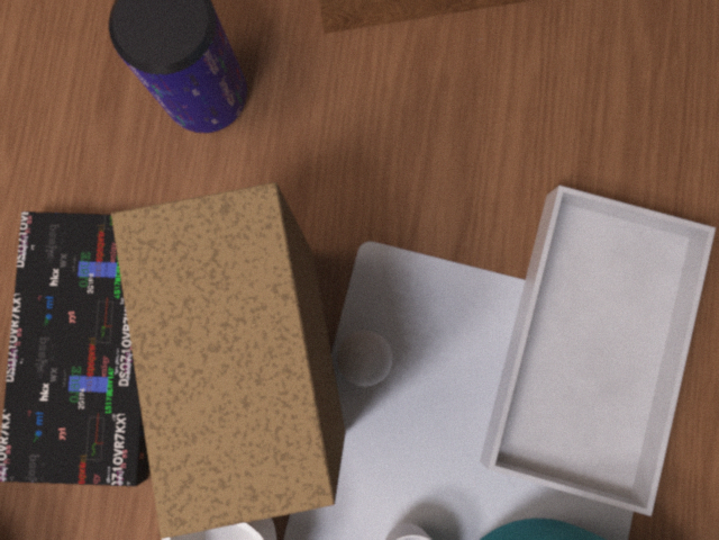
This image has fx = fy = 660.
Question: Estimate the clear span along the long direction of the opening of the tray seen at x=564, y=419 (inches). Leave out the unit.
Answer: 8

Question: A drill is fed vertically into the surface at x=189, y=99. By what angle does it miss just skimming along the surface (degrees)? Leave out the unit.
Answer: 0

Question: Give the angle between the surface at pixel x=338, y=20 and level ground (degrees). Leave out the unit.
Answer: 90

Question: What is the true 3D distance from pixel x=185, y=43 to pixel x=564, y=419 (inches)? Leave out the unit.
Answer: 14

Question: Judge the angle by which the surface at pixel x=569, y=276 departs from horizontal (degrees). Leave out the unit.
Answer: 0

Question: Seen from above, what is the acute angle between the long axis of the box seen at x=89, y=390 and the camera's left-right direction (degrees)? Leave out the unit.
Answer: 88

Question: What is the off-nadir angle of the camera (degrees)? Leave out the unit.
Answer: 6

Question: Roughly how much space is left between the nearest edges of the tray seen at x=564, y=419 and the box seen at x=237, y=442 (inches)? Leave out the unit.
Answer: 4

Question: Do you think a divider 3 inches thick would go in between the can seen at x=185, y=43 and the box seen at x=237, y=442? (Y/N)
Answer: Y

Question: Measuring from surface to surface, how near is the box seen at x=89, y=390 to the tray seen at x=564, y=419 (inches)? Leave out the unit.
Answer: 10

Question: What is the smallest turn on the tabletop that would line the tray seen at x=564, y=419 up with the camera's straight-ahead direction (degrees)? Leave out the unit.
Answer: 16

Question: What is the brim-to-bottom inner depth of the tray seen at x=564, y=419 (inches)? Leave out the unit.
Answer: 1

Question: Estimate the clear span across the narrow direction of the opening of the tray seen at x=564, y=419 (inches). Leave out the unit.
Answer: 4

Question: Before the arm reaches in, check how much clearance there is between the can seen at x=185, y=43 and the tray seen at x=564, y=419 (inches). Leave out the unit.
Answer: 10

